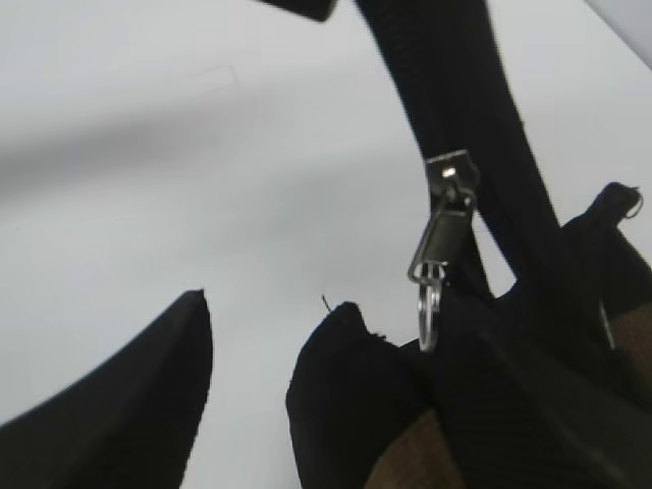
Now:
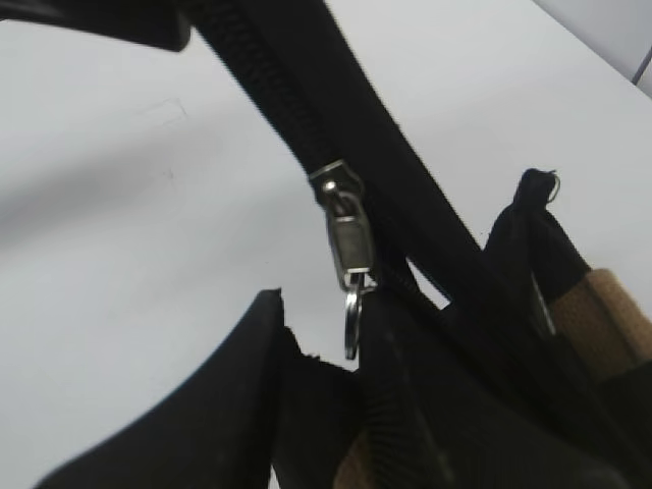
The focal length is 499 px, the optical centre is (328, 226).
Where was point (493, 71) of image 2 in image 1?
[552, 78]
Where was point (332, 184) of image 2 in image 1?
[452, 172]
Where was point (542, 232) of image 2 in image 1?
[618, 247]
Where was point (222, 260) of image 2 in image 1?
[258, 231]
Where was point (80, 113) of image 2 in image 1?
[132, 67]
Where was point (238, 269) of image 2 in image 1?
[273, 242]
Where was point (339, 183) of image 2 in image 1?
[457, 172]
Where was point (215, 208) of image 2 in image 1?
[256, 178]
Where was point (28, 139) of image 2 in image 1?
[78, 85]
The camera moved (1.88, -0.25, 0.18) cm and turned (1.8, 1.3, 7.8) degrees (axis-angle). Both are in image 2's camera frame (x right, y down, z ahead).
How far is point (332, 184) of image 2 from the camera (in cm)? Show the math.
Match in image 1: (452, 172)
Lens distortion: small
With the camera's turn undone = (452, 172) rotated by (-1.8, -1.3, -7.8) degrees = (432, 173)
Shift in x = 432 - 332 = 100 px
Pixels from centre = 432 - 328 = 104 px
Depth = (focal length * move right - pixels from centre * move ahead) / shift = (499 * 1.88 - 104 * 0.18) / 100 = (938.12 - 18.72) / 100 = 919.4 / 100 = 9.2 cm
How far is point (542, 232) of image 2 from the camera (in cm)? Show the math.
Match in image 1: (618, 247)
Lens distortion: small
With the camera's turn undone = (618, 247) rotated by (-1.8, -1.3, -7.8) degrees = (604, 224)
Shift in x = 604 - 542 = 62 px
Pixels from centre = 604 - 328 = 276 px
Depth = (focal length * move right - pixels from centre * move ahead) / shift = (499 * 1.88 - 276 * 0.18) / 62 = (938.12 - 49.68) / 62 = 888.44 / 62 = 14.3 cm
